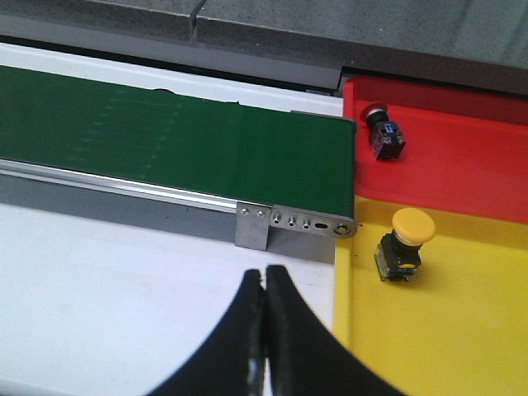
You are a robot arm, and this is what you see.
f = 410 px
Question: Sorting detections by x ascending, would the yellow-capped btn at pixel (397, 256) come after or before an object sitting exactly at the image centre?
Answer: After.

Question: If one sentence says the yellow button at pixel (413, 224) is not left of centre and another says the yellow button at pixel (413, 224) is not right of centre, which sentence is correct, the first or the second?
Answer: The first.

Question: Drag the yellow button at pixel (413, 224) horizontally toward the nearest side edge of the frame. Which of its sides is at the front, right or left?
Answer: Right.

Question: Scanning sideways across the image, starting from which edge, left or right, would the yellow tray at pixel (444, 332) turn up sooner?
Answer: Right.

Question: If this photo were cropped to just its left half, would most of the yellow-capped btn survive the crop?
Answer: No.

